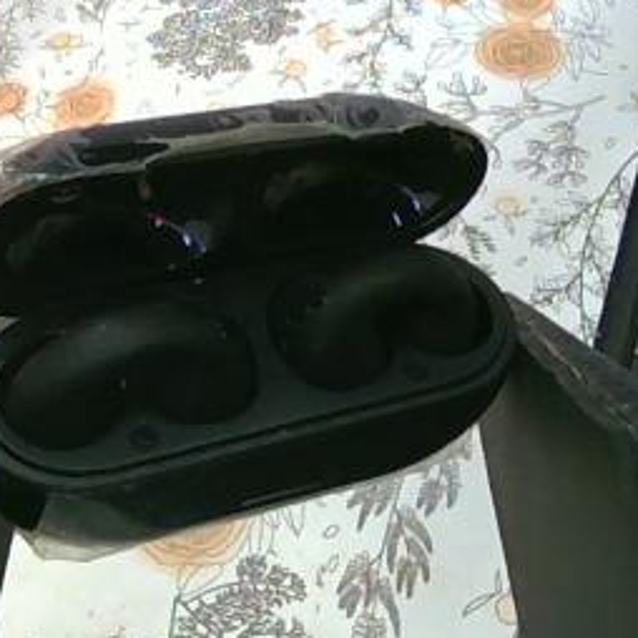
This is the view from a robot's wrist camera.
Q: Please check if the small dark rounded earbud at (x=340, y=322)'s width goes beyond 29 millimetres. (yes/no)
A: no
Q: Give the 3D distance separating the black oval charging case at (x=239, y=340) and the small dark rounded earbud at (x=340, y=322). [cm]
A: 1 centimetre
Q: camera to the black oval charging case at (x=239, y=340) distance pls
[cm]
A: 11 centimetres
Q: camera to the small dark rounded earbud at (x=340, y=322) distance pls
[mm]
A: 111 millimetres
